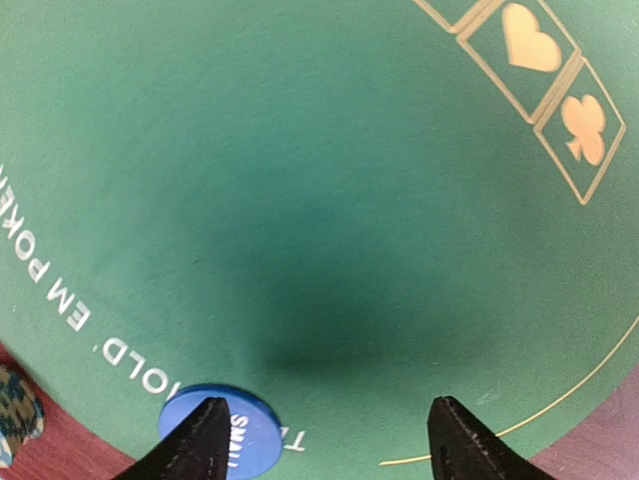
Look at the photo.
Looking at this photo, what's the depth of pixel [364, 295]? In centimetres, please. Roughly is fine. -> 11 cm or so.
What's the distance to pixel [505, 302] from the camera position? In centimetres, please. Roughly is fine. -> Somewhere near 12 cm.
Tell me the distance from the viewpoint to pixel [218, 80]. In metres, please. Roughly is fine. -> It's 0.09 m away.
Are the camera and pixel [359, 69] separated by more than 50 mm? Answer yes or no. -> yes
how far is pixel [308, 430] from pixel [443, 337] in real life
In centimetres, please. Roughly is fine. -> That's roughly 6 cm.
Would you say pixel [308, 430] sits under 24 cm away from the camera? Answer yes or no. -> yes
